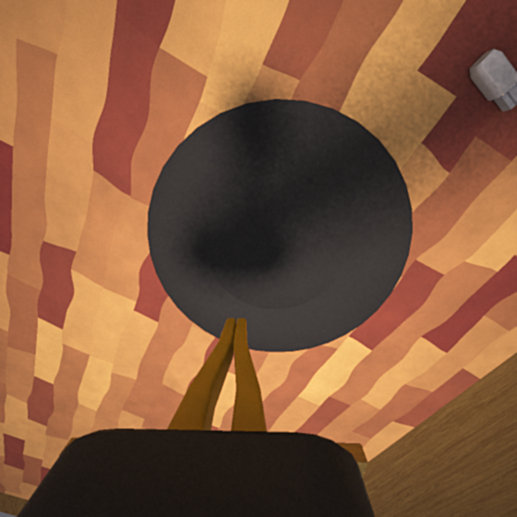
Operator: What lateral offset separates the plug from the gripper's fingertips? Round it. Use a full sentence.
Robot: The left/right gap between the gripper fingers and the plug measures 19 cm to the right.
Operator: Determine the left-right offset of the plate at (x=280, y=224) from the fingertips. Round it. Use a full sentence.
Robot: The off-center distance of the plate from the gripper centerline is 3 cm to the right.
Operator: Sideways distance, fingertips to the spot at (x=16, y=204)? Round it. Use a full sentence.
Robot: Seen from the wrist camera, the spot at (x=16, y=204) is offset from the fingertips by 25 cm to the left.
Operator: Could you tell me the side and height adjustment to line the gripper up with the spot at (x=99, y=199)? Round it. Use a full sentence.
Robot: The lateral and vertical move bringing the gripper in line with the spot at (x=99, y=199) is 16 cm to the left and 6 cm up.
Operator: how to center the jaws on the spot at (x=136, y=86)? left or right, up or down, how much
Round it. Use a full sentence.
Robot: In the wrist camera view, aligning the jaws with the spot at (x=136, y=86) takes a move of 9 cm to the left and 16 cm up.
